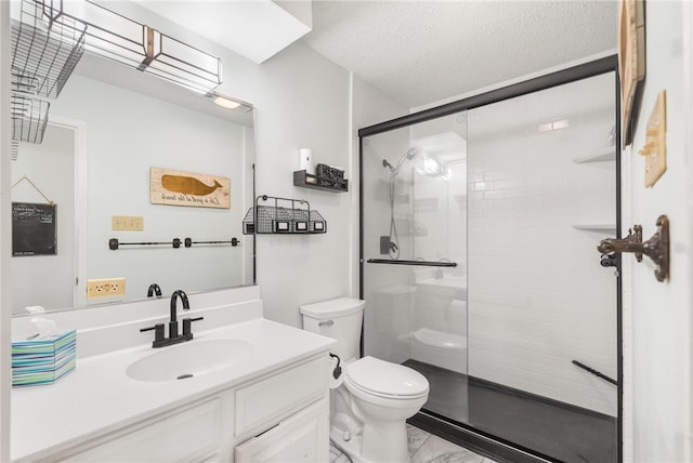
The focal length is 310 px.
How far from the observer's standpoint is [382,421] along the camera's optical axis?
5.40 feet

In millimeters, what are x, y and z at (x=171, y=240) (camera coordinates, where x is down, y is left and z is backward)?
(42, 793, -1406)

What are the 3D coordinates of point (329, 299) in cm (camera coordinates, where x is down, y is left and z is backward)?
(47, 12, -216)

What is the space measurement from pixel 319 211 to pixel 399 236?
645mm

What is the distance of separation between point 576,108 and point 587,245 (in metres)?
0.96

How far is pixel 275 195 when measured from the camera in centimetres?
182

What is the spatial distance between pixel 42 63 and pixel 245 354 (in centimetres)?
129

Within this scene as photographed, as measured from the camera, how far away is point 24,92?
1.06 m

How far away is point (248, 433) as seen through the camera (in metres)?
1.03

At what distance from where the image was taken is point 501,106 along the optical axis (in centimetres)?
253

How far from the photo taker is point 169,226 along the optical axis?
140cm

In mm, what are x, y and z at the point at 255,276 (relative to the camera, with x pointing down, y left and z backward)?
(248, 504, -1708)

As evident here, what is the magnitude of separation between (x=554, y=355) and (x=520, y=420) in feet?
1.82

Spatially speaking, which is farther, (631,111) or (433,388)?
(433,388)

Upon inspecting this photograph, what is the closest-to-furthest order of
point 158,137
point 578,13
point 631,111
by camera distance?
point 631,111, point 158,137, point 578,13

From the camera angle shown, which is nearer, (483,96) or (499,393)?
(483,96)

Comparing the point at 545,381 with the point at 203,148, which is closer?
the point at 203,148

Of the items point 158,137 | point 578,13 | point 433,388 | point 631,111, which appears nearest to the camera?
point 631,111

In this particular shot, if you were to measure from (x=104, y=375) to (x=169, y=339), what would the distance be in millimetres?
282

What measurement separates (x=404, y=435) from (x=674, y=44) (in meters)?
1.85

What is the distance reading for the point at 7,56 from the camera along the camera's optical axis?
38cm

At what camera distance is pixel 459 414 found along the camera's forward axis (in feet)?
6.61

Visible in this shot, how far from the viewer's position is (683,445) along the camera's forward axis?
0.30 m
